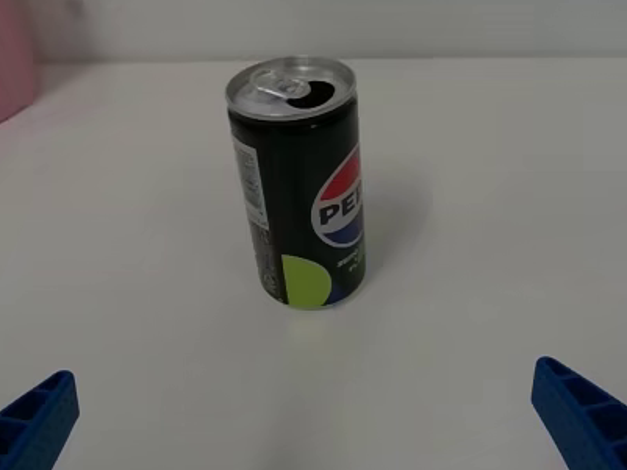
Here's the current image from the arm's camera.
the can @ x=299, y=181 width estimate:
2.0 inches
object length the can @ x=299, y=181:
4.5 inches
